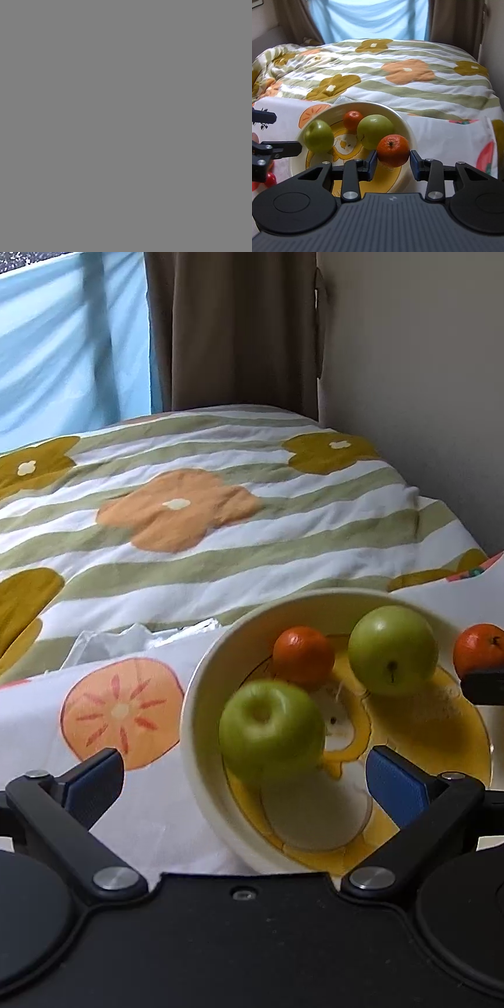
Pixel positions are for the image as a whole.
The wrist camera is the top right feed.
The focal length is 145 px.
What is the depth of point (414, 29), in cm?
124.0
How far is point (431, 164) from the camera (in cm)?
9.1
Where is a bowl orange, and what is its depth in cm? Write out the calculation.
Location: (352, 120)
Opposite edges: (347, 129), (356, 110)
Apparent size = √((356 − 347)² + (129 − 110)²) = 21 px
Real size ≈ 3.6 cm
Distance = focal length × real size ÷ apparent size = 145 × 3.6 ÷ 21 = 24.9 cm
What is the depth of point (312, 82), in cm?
75.0
